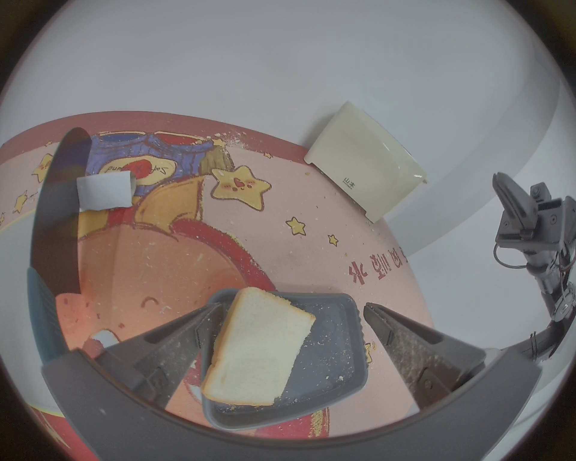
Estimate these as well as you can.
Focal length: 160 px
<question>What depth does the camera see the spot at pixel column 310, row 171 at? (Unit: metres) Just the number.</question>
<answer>0.323</answer>
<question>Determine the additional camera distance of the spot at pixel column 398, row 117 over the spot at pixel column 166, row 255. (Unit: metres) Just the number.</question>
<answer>0.241</answer>
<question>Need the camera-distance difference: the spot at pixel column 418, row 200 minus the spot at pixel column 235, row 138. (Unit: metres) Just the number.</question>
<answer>0.430</answer>
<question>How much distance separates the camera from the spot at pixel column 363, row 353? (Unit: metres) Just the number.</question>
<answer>0.136</answer>
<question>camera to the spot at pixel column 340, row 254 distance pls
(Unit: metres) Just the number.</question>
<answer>0.224</answer>
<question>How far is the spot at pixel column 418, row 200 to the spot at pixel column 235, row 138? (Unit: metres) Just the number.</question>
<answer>0.907</answer>
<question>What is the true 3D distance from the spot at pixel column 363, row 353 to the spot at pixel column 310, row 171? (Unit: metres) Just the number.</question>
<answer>0.326</answer>
